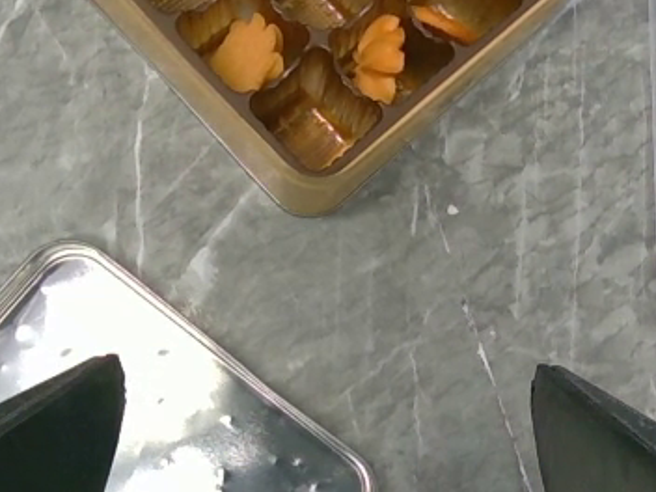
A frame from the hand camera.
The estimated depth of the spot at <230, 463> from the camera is 31.6 cm.
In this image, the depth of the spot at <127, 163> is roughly 34.1 cm.
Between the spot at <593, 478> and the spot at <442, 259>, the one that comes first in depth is the spot at <593, 478>.
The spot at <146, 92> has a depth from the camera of 35.0 cm.
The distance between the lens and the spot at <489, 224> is 35.2 cm.
